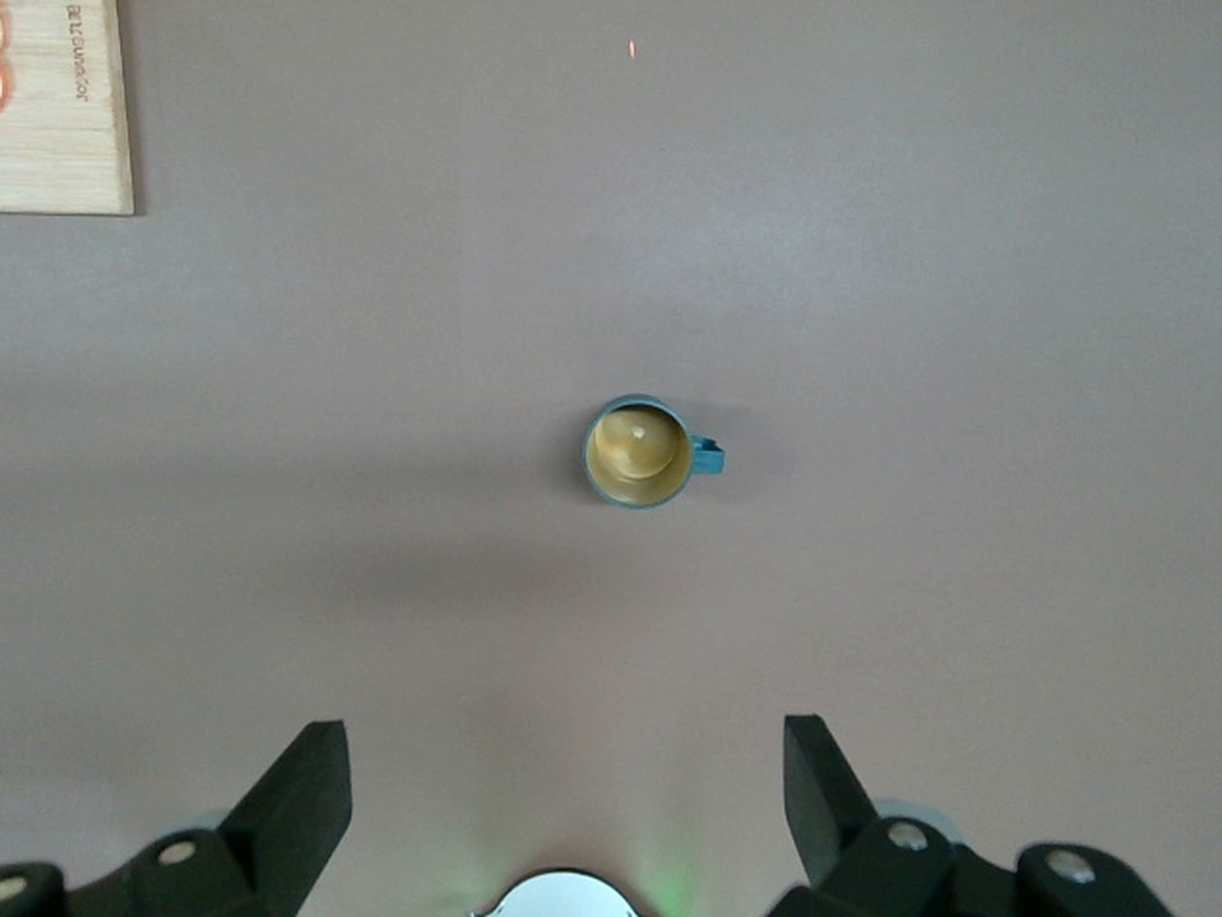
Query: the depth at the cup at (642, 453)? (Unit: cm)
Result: 63.5 cm.
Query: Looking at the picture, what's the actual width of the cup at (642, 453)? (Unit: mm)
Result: 92 mm.
